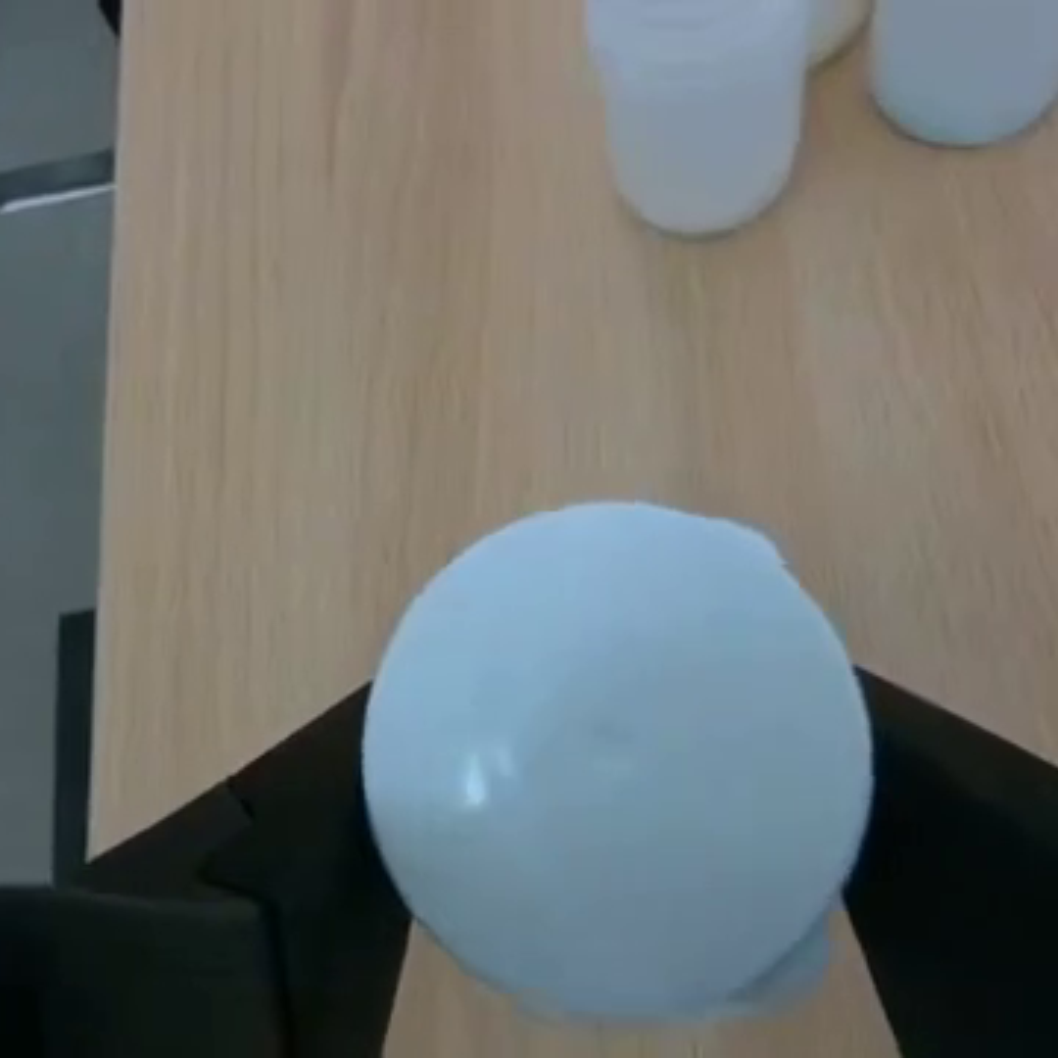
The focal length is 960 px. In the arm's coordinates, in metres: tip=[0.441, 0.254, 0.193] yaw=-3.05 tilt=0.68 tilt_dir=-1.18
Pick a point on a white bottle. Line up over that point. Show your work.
White bottle: at (612, 756)
Where the gripper would land: (614, 705)
Gap right in the picture ≈ 0.005 m
Gap up in the picture ≈ -0.009 m
Picture right, in the arm's axes = (cos(yaw), sin(yaw)) = (cos(-3.05), sin(-3.05)) = (-0.996, -0.091)
Picture up, in the arm's axes = (-sin(yaw), cos(yaw)) = (0.091, -0.996)
Move = gap right × picture right + gap up × picture up = 0.005 × (-0.996, -0.091) + (-0.009) × (0.091, -0.996) = (-0.006, 0.009) m
New position = tip + move = (0.441, 0.254) + (-0.006, 0.009) = (0.435, 0.263) m
Length of the move = √((-0.006)² + 0.009²) = 0.011 m
Lined up before moving (within 0.02 m)? 0.011 < 0.02, so yes
